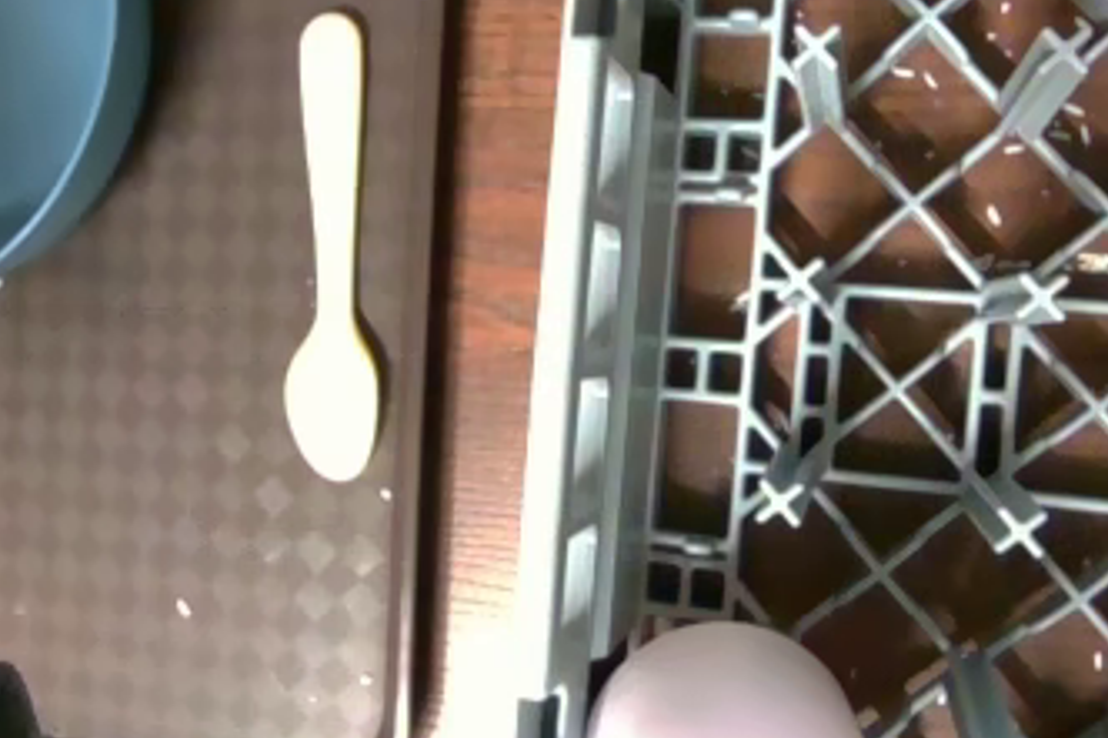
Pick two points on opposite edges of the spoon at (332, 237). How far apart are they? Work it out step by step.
Actual size ≈ 16.0 cm
Edges: (332, 15), (332, 479)
Size in the image = 479 - 15 = 464 px
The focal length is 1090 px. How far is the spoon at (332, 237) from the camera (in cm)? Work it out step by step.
Depth = focal length · actual size / size in the image = 1090 · 16.0 / 464 = 37.6 cm
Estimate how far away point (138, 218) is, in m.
0.403
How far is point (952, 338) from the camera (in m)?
0.311
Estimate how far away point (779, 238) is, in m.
0.330
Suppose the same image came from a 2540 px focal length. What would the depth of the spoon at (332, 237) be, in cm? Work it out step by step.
Depth = focal length · actual size / size in the image = 2540 · 16.0 / 464 = 87.6 cm
